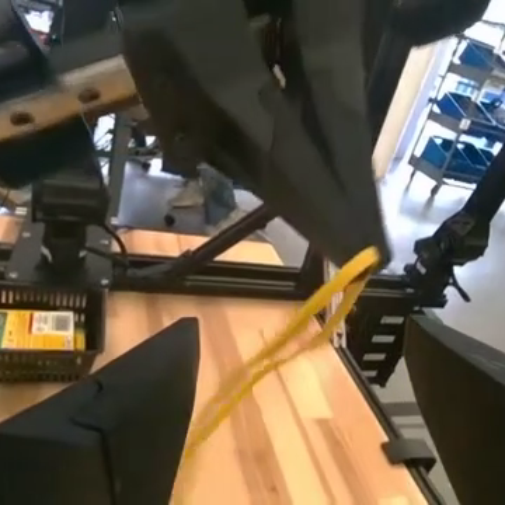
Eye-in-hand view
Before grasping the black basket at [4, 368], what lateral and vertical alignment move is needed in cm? Left: 26.0 centimeters; down: 19.1 centimeters.
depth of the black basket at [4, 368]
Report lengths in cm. 42.8 centimeters.
